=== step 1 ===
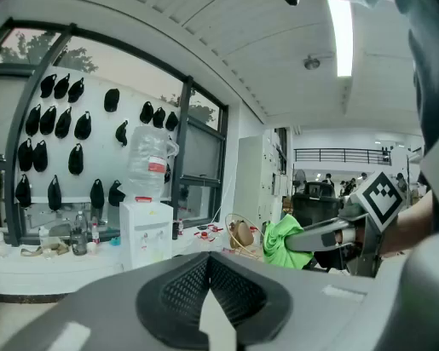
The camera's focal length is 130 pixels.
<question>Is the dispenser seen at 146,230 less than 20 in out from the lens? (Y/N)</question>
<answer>N</answer>
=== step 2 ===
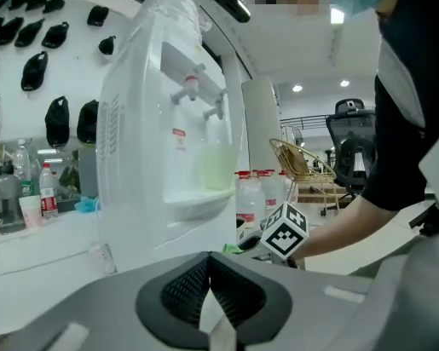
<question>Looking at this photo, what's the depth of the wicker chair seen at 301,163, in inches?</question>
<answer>28.2 in</answer>
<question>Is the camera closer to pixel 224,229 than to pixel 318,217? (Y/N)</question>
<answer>Y</answer>
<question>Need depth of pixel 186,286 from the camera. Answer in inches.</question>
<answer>2.4 in</answer>
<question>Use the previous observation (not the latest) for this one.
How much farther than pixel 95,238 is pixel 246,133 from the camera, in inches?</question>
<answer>64.9 in</answer>
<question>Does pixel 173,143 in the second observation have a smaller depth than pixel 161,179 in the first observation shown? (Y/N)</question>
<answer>Y</answer>
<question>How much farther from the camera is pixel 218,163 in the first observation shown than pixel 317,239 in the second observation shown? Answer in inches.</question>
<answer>77.4 in</answer>
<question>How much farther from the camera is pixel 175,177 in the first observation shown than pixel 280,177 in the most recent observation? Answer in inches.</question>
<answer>10.8 in</answer>
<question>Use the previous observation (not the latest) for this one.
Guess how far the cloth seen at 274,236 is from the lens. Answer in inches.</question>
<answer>7.3 in</answer>
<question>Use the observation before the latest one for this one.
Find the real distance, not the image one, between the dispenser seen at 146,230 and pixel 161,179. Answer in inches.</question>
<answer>13.5 in</answer>
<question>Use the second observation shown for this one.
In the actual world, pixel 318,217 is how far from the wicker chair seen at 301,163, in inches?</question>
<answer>36.1 in</answer>
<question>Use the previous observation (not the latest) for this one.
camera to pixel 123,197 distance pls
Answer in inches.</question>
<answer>40.4 in</answer>
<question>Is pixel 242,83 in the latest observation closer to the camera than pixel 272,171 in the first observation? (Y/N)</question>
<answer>Y</answer>
